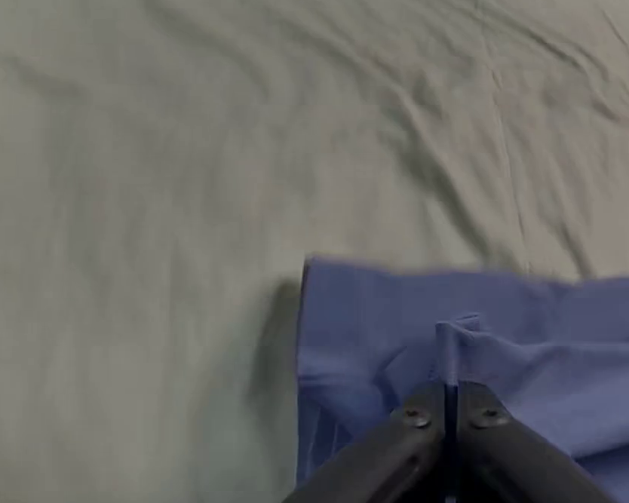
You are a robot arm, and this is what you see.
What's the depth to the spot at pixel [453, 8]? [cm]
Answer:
34.0 cm
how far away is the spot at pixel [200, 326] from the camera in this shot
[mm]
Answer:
184 mm
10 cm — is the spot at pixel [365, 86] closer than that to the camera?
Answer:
no
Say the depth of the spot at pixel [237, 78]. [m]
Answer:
0.263 m
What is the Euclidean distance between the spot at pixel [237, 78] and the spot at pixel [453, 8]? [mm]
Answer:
224 mm
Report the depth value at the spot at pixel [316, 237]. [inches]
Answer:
8.2 in
